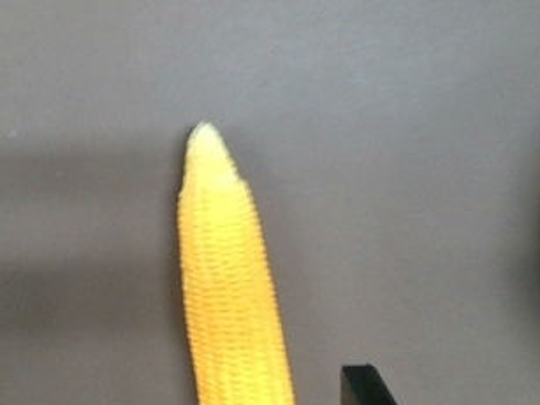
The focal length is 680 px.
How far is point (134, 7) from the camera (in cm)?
36.9
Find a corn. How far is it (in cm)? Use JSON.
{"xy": [247, 404], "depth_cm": 34.0}
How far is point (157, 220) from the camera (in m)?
0.38
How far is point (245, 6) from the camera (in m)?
0.37
